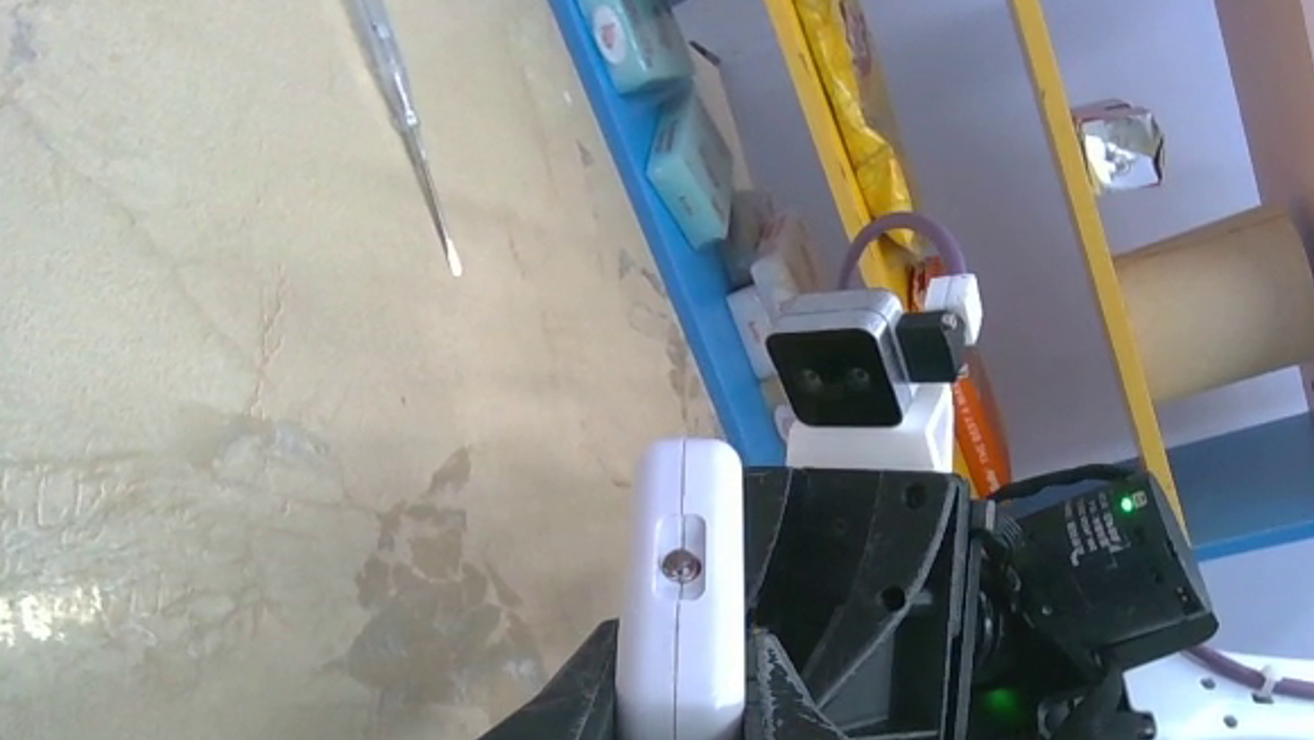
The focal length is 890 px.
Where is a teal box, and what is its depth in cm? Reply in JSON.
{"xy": [690, 161], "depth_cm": 61.1}
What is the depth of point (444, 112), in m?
0.43
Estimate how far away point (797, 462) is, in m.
0.31
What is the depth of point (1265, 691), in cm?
38.3
